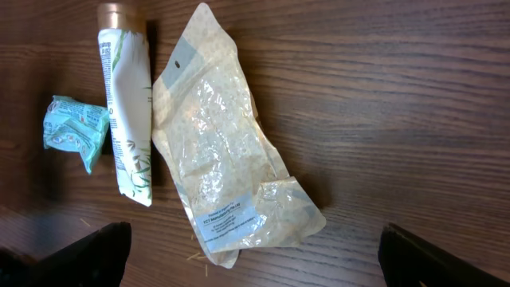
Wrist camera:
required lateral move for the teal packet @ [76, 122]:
Left
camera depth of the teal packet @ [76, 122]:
324 mm
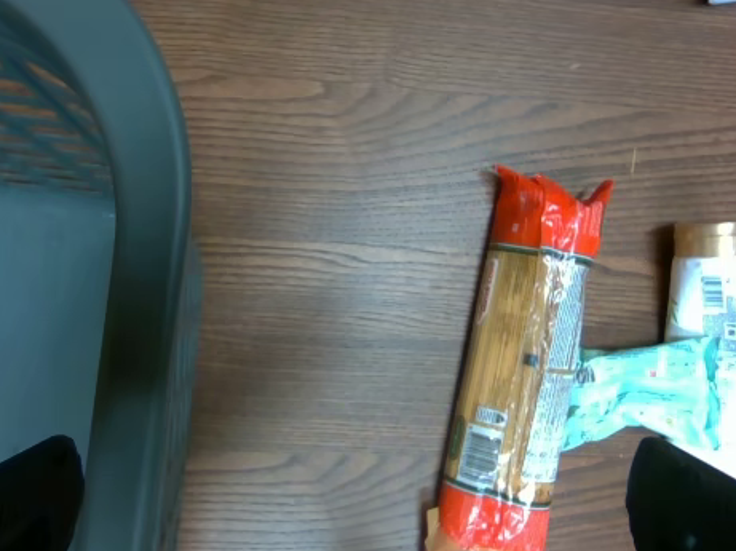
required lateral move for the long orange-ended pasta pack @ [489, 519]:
Right
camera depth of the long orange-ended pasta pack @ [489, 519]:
377 mm
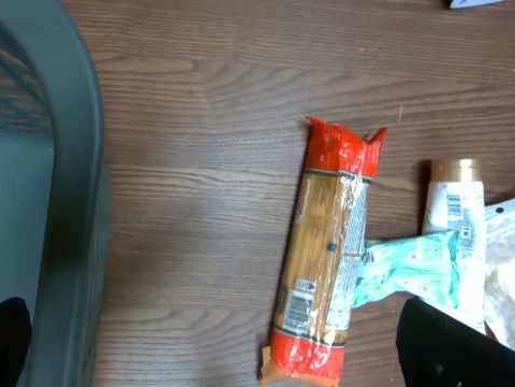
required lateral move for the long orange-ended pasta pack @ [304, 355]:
Right
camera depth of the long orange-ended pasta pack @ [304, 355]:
378 mm
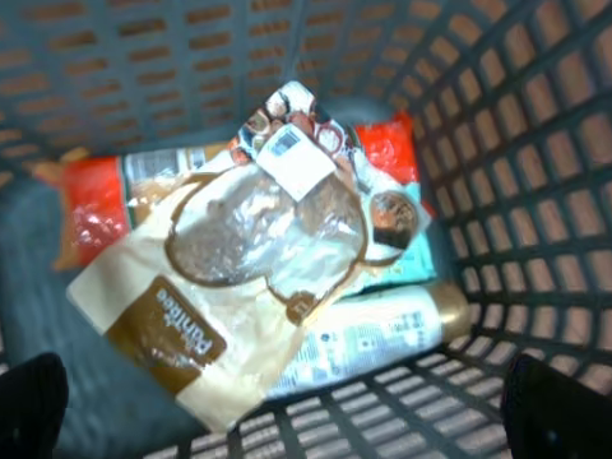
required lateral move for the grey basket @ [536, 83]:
Right
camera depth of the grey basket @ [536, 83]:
236 mm
